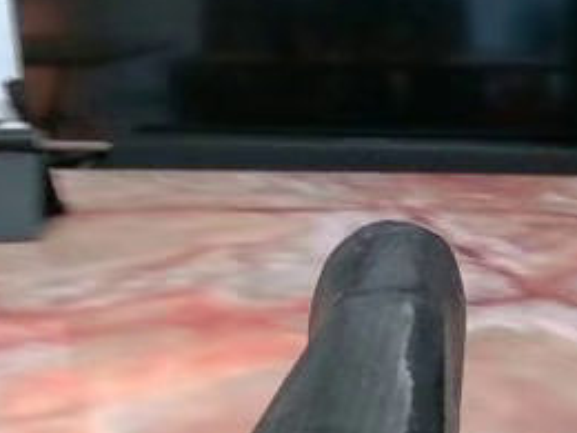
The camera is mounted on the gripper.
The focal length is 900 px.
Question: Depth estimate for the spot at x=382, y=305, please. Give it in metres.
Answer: About 0.075 metres from the camera.

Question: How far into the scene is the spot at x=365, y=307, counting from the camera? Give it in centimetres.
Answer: It's about 7.6 centimetres away.

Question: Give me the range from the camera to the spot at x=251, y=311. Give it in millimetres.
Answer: The spot at x=251, y=311 sits about 525 millimetres away.

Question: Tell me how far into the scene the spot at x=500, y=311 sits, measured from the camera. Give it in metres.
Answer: I'd say 0.505 metres.

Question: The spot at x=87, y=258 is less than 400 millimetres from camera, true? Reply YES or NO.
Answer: NO.

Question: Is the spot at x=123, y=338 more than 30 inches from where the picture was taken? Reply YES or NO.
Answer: NO.

